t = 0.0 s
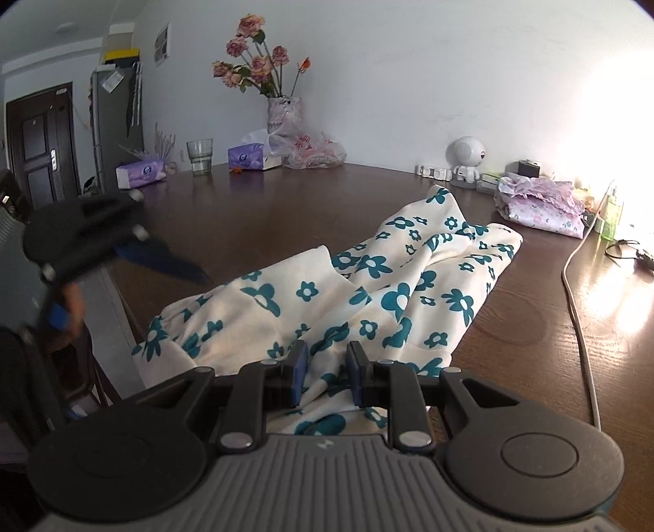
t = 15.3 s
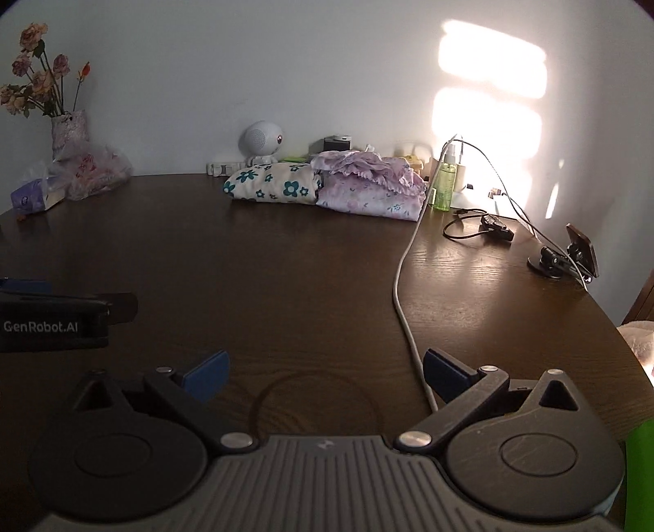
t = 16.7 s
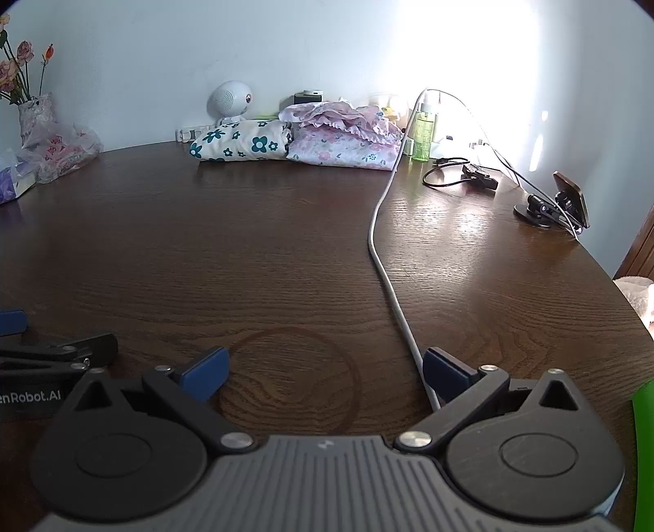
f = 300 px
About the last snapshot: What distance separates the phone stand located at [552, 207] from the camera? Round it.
31 centimeters.
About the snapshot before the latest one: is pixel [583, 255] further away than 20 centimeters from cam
Yes.
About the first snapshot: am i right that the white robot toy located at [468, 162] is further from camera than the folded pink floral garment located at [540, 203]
Yes.
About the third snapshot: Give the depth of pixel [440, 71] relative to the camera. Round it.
49 centimeters.
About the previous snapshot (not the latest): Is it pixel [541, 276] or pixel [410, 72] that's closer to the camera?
Pixel [541, 276].
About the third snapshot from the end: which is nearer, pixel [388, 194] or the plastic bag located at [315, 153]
Pixel [388, 194].
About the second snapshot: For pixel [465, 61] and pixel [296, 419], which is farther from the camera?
Pixel [465, 61].
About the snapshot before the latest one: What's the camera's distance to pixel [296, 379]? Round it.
19 centimeters.
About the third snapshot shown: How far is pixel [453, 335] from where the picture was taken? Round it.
18 centimeters.
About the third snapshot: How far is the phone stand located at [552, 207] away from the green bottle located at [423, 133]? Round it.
25 centimeters.
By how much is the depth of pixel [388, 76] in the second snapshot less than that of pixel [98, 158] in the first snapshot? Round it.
180 centimeters.
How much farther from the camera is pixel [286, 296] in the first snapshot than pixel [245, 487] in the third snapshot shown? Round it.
14 centimeters.
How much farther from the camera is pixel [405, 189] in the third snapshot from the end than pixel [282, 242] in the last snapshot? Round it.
36 centimeters.
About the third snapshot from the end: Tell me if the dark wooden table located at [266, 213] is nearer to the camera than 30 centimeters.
No.
